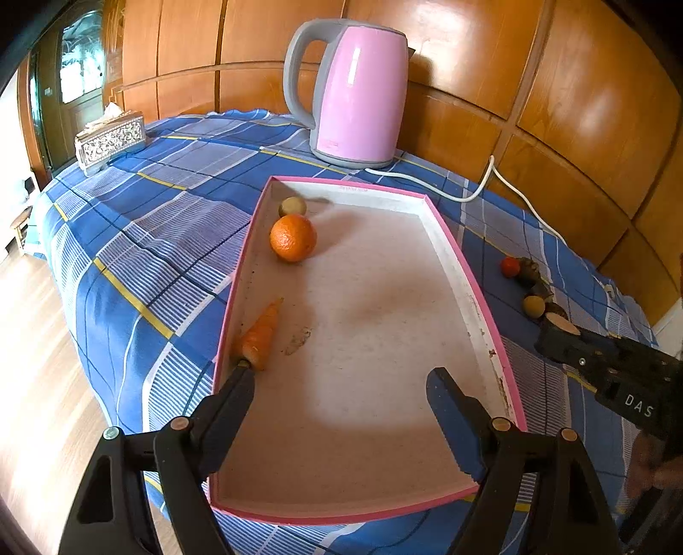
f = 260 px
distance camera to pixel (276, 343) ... 17.1 centimeters
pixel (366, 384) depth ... 16.3 centimeters
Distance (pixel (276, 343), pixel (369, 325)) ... 6.8 centimeters
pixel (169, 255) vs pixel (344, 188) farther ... pixel (344, 188)
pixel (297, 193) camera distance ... 27.9 centimeters
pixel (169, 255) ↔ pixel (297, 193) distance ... 15.4 centimeters
